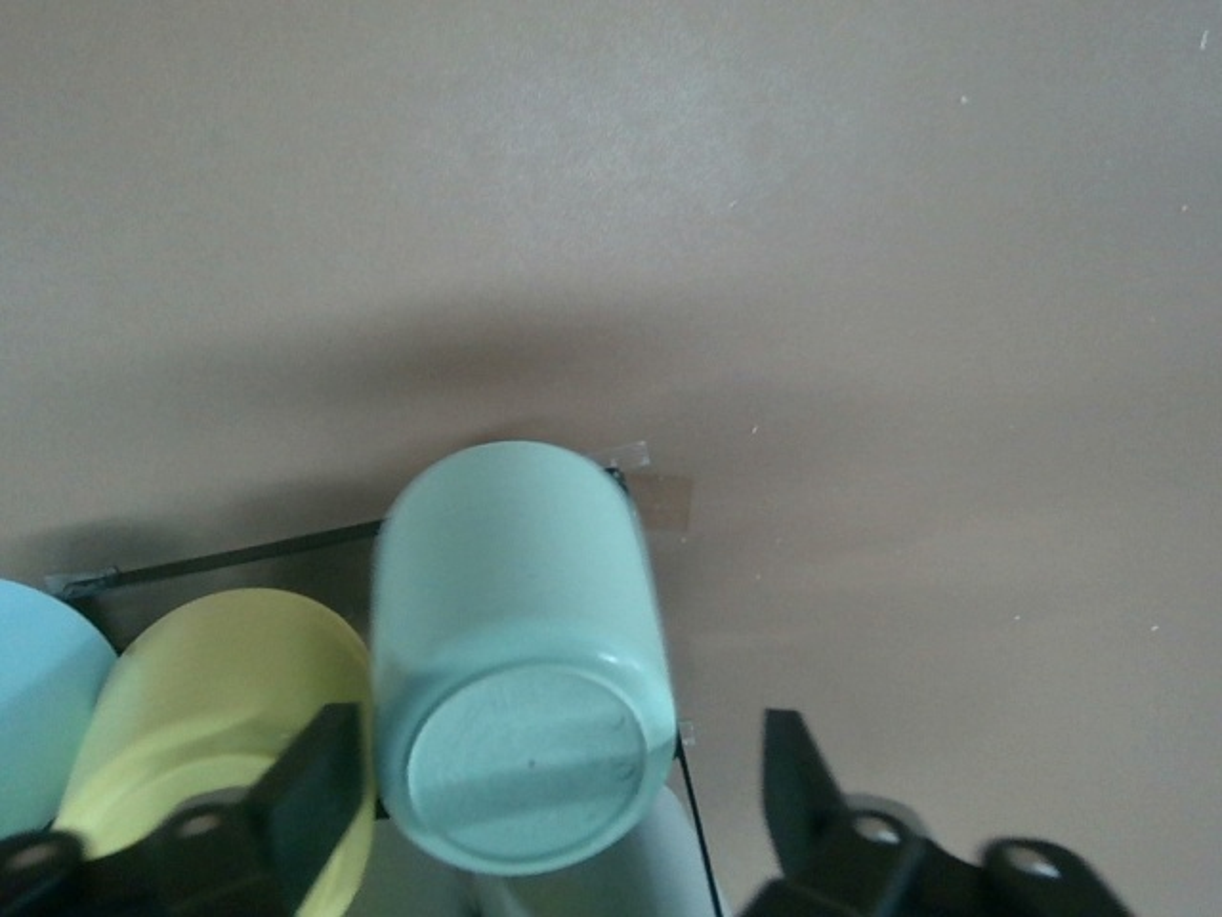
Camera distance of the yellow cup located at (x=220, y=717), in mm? The camera is 152 millimeters from the yellow cup located at (x=220, y=717).
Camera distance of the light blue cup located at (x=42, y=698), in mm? The camera is 179 millimeters from the light blue cup located at (x=42, y=698).
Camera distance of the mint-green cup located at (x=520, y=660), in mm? The camera is 140 millimeters from the mint-green cup located at (x=520, y=660).
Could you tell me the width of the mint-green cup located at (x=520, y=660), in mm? Approximately 61 millimeters.
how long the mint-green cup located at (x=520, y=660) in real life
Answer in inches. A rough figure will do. I make the mint-green cup located at (x=520, y=660) about 4 inches.
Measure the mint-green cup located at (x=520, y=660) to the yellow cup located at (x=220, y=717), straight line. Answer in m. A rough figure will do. It's about 0.07 meters.
